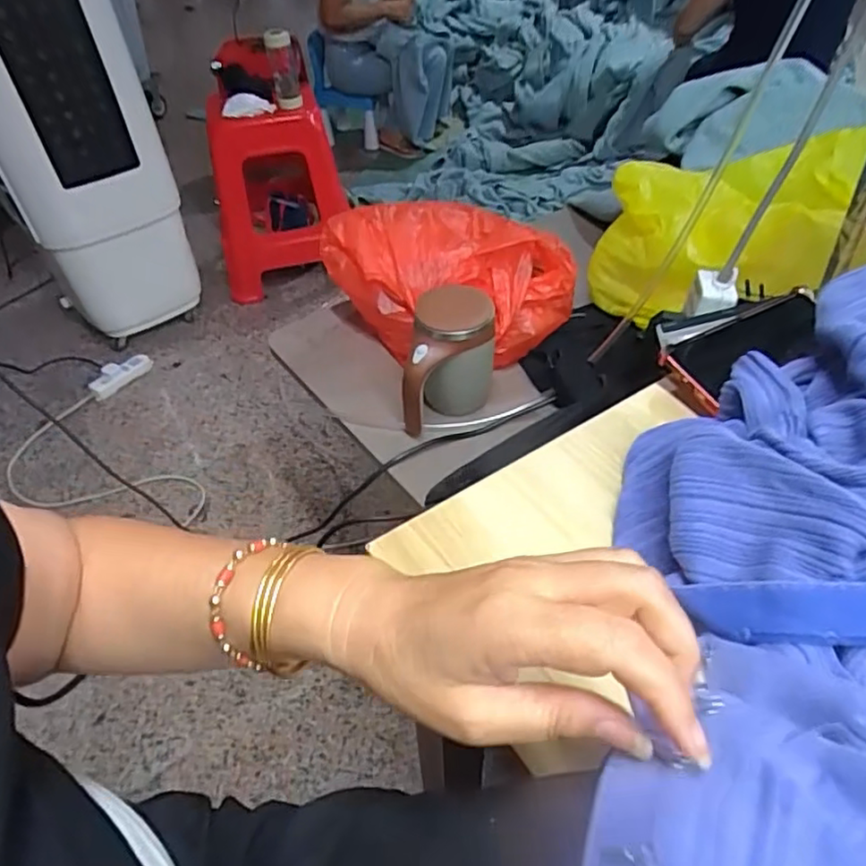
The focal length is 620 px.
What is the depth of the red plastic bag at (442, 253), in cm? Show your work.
Edges: (322, 264), (576, 272)
Real size ≈ 33.8 cm
Size in the image = sqrt((576 - 322)^2 + (272 - 264)^2) = 254 px
Distance from the camera = focal length * real size / size in the image = 620 * 33.8 / 254 = 82.5 cm
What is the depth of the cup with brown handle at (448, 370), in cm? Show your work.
Edges: (430, 289), (420, 435)
Real size ≈ 17.0 cm
Size in the image = sqrt((430 - 420)^2 + (435 - 289)^2) = 146 px
Distance from the camera = focal length * real size / size in the image = 620 * 17.0 / 146 = 72.2 cm
